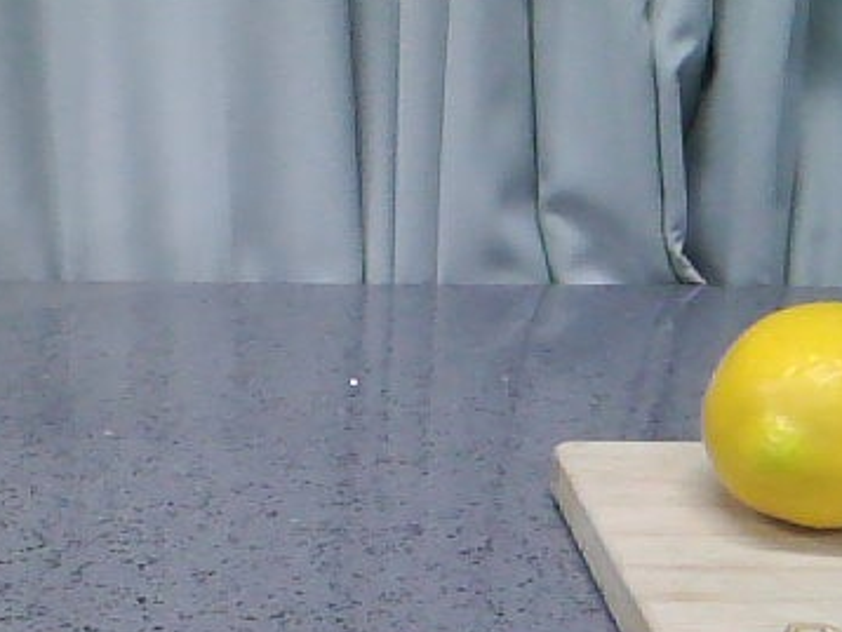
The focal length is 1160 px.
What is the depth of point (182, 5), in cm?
67.2
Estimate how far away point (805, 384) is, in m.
0.322
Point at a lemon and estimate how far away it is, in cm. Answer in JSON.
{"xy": [829, 405], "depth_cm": 31.8}
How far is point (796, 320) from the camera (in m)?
0.345
